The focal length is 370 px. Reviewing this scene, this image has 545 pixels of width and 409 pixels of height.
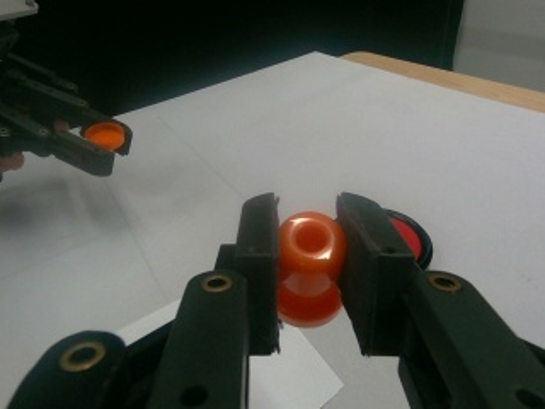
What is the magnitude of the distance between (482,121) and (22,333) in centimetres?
42.3

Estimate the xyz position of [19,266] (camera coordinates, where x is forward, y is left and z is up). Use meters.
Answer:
(0.280, 0.192, -0.047)

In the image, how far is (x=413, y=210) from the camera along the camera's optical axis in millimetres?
274

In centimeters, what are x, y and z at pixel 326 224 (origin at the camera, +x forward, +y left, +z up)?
(8.3, -1.2, -0.4)

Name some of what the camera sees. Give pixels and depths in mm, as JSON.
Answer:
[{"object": "stamp", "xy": [310, 270], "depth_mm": 79}]

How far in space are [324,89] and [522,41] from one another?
1397 millimetres

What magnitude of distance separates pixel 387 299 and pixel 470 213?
23.3cm

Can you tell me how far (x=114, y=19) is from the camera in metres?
0.515

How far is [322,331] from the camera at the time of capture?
0.671 feet

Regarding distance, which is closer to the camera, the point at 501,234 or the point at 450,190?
the point at 501,234

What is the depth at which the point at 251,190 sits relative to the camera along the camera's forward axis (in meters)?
0.323

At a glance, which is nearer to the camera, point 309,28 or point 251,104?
point 251,104

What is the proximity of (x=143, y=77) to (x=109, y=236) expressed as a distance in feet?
1.158

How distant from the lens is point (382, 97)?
0.440 meters

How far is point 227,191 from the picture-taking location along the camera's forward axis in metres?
0.325

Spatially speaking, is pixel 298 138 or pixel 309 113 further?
pixel 309 113

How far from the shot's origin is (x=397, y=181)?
0.306 metres

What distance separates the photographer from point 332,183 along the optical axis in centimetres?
31.5
